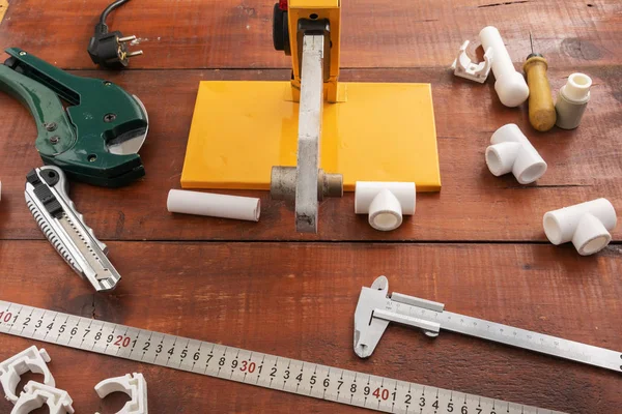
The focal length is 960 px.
The camera's distance to the yellow metal base plate comes out to 111 centimeters.
The longest side of the yellow metal base plate is approximately 28 centimeters.
